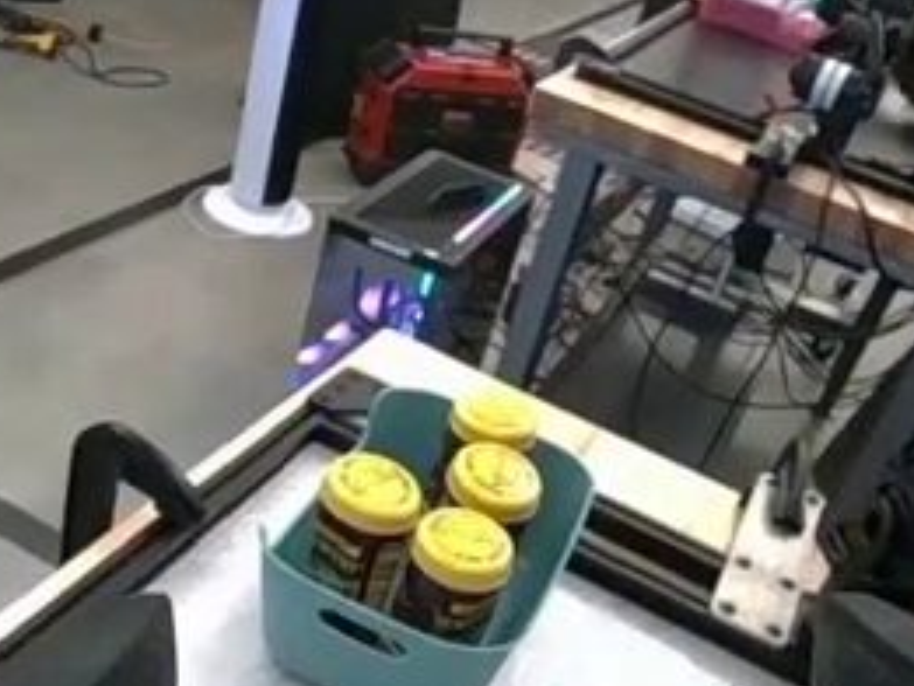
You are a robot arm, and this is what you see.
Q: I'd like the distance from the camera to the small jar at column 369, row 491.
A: Maybe 55.8 centimetres.
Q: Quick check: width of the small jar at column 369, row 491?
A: Around 4.7 centimetres, I'd say.
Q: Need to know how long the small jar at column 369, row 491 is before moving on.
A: It measures roughly 7.0 centimetres.
